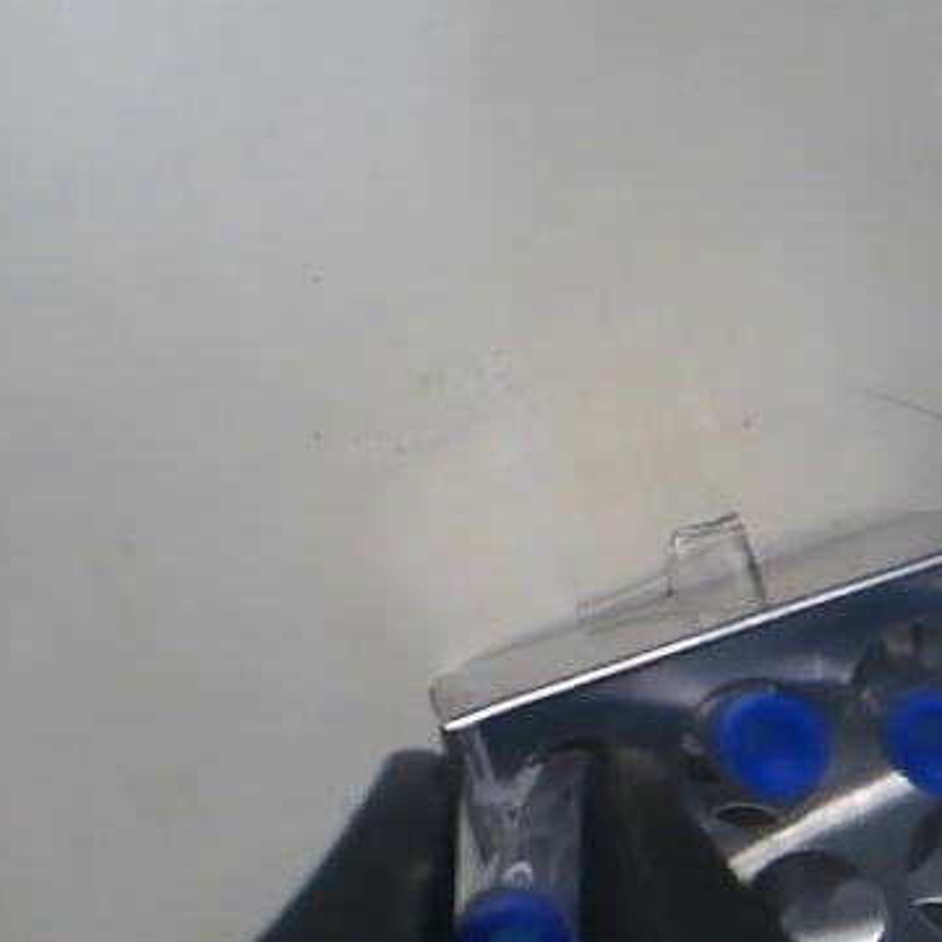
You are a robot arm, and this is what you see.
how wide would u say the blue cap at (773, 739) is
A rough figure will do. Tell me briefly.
That'd be about 13 mm.
